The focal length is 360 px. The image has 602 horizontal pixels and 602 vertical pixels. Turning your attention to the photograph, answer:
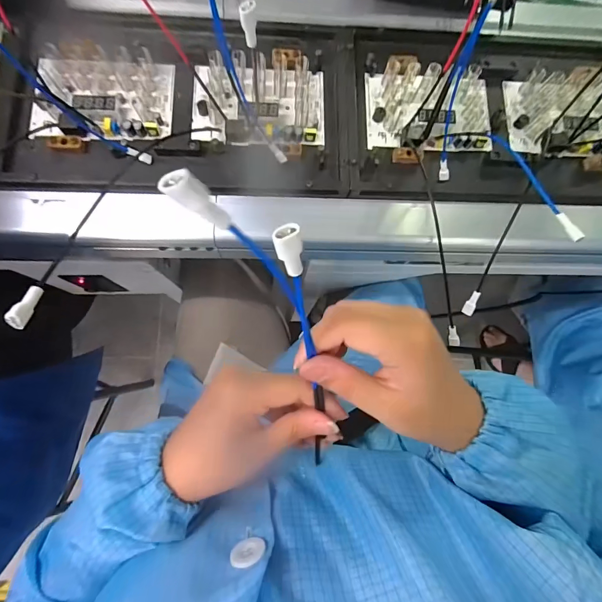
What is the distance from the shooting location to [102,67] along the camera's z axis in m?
0.361

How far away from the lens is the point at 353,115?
0.384m

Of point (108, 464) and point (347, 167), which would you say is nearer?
point (108, 464)

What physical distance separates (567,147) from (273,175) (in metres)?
0.313

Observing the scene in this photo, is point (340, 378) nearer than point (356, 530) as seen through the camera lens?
Yes

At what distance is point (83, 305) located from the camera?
694 millimetres

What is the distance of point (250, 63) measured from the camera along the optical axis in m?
0.371

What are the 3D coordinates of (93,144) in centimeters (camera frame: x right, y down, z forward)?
(-20.9, -15.8, 36.0)

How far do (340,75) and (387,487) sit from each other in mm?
399

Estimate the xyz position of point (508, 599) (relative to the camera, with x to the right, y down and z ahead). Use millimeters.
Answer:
(99, 143, 171)

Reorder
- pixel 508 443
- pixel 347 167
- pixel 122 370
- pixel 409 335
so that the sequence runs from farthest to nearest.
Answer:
pixel 122 370 → pixel 347 167 → pixel 508 443 → pixel 409 335

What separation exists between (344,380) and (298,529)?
0.335 feet

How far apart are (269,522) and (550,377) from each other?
0.641m

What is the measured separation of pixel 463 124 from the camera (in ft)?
1.273

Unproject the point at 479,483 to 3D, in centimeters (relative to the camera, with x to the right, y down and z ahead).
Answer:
(10.5, 10.8, 21.1)

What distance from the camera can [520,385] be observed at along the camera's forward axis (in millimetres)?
247

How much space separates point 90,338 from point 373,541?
39.67 inches

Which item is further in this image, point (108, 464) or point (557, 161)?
point (557, 161)

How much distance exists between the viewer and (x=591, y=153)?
0.385 meters

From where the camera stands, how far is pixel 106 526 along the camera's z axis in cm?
20.8

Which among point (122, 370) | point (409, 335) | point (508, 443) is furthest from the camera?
point (122, 370)

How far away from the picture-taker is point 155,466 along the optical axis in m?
0.228

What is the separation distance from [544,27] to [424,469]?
0.496 meters
